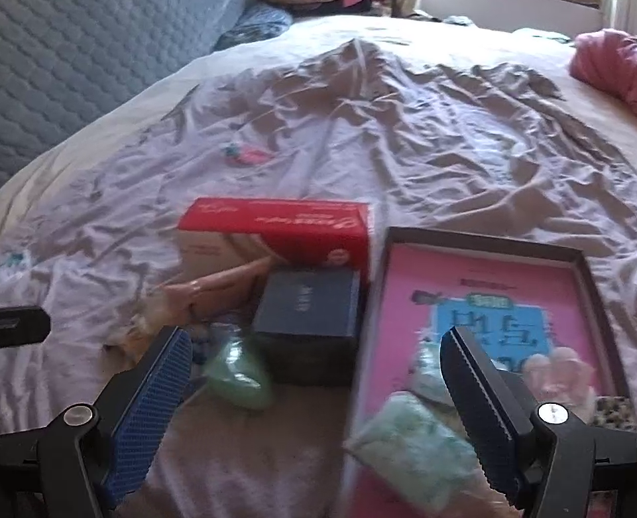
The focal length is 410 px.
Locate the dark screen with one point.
This image doesn't seem to have a dark screen in it.
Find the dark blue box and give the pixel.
308,310
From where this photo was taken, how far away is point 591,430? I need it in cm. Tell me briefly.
6.7 cm.
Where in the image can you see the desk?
The camera can't see the desk from here.
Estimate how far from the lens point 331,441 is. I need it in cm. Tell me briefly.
Roughly 28.2 cm from the viewpoint.
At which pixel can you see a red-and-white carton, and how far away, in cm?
278,233, 34.8 cm
